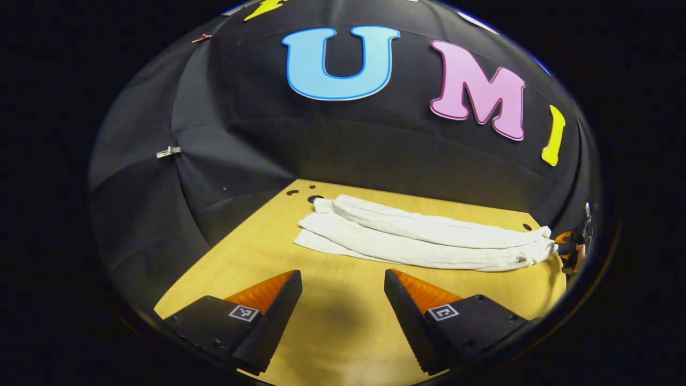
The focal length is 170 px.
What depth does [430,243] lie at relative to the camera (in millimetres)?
357

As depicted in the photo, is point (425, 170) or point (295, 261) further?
point (425, 170)

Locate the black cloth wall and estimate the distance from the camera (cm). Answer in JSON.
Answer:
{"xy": [214, 161], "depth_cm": 54.3}

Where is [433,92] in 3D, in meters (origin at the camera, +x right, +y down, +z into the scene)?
(0.241, -0.312, 0.328)

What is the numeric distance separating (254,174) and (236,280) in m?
0.519

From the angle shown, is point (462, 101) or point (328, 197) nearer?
point (462, 101)

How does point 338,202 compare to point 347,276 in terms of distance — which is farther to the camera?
point 338,202

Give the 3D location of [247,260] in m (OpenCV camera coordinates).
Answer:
(-0.194, 0.149, 0.287)

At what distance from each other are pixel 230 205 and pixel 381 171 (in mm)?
654

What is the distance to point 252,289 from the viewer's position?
0.095 metres

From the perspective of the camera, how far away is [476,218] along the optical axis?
0.456 metres

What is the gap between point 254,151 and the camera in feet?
1.941

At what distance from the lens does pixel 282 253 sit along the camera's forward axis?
325 mm

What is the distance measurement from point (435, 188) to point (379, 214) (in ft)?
0.806

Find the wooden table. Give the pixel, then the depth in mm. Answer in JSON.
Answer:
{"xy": [332, 321], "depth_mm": 190}

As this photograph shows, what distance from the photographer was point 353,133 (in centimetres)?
47.3

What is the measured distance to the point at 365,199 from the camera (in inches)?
22.12

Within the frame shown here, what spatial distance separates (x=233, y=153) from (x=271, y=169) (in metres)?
0.183

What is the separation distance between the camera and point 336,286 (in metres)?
0.258
